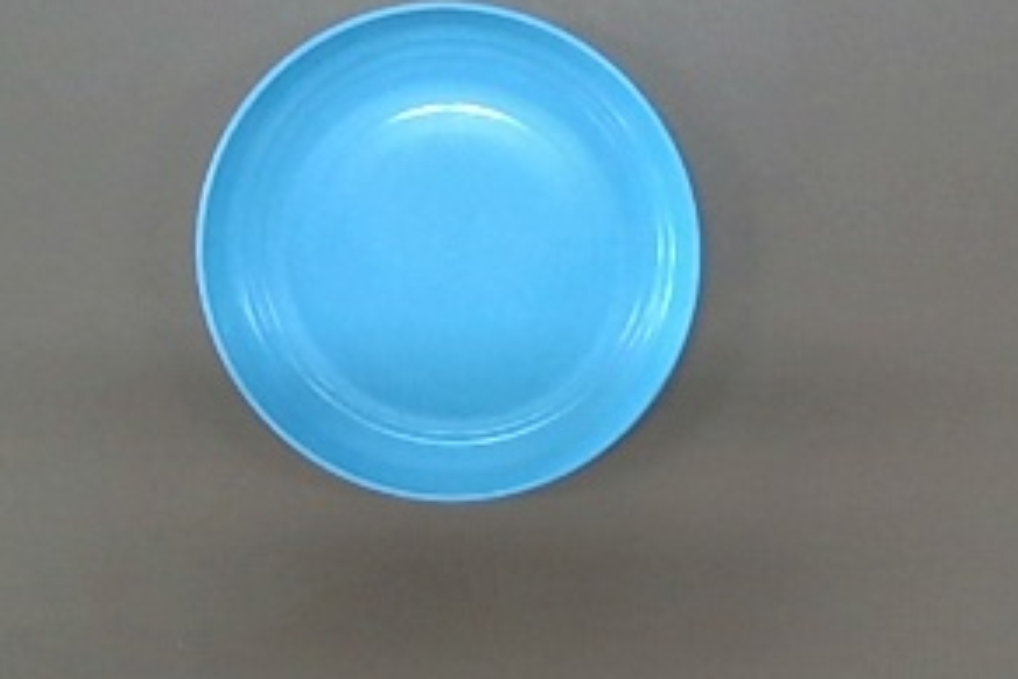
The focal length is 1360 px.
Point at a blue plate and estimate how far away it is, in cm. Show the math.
Location: (453, 250)
Edge pixels: (197, 252), (697, 252)
Size in pixels = 697 - 197 = 500 px
Physical size ~ 19.5 cm
Depth = focal length * physical size / size in pixels = 1360 * 19.5 / 500 = 53.0 cm
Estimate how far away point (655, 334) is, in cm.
54.3
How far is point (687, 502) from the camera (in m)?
0.574
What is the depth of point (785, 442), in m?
0.570
